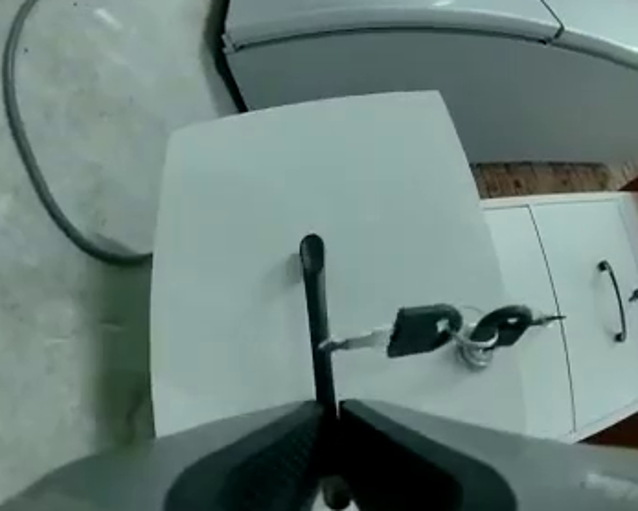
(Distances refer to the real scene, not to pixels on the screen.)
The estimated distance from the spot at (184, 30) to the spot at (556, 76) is thirty inches.
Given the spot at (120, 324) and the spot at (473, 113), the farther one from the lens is the spot at (473, 113).
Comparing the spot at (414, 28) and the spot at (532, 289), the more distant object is the spot at (414, 28).
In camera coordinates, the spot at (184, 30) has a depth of thirteen inches.
